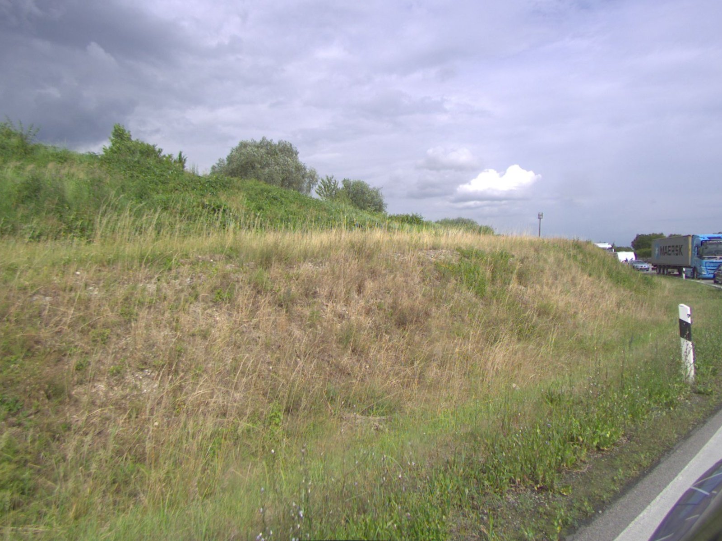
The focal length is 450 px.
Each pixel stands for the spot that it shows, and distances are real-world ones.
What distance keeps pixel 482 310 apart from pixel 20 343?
8325 millimetres

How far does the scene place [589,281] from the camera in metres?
17.3

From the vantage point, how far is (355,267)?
917 cm

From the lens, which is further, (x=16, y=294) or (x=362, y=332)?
(x=362, y=332)

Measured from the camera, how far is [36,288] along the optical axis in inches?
210

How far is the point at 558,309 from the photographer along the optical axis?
38.9ft

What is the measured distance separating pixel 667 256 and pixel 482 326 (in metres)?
51.9

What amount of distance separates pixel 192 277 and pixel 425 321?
4262mm

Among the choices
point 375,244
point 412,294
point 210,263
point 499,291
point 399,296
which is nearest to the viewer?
point 210,263

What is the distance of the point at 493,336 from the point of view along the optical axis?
9.05 meters

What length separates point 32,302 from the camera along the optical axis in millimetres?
5070

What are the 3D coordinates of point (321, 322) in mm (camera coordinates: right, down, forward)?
(-624, 801, 7126)

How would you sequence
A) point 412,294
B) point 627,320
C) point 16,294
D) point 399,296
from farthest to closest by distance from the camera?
point 627,320 → point 412,294 → point 399,296 → point 16,294

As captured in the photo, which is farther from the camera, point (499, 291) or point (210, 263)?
point (499, 291)

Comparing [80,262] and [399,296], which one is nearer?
[80,262]

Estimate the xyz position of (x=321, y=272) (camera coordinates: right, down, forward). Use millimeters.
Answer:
(-749, 25, 8494)

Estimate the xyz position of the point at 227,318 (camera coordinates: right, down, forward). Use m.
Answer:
(-1.87, 0.65, 6.21)

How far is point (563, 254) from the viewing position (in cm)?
1995

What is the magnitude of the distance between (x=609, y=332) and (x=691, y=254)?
4031cm

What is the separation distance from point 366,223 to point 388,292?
590 inches

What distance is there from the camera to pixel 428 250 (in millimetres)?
12194

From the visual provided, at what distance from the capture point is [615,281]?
19719 millimetres

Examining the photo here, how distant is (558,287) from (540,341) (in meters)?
5.40
